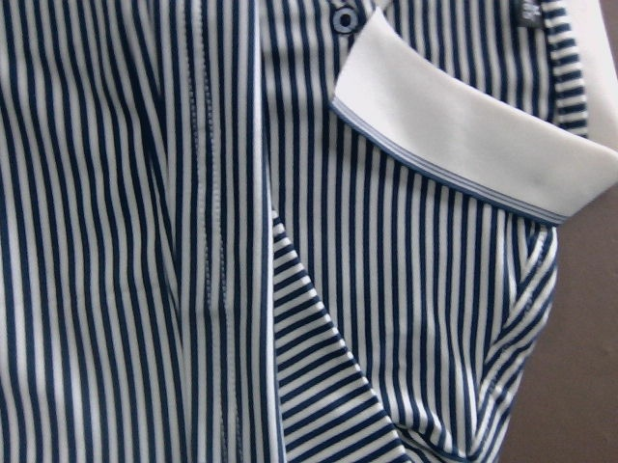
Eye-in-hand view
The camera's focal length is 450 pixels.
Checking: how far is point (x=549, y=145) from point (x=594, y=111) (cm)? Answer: 2.5 cm
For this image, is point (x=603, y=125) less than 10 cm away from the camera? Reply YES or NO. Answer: NO
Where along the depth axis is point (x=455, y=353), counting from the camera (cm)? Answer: 19.4 cm
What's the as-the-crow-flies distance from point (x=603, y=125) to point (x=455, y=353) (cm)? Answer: 11.6 cm
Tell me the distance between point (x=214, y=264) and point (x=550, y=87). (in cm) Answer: 16.1 cm
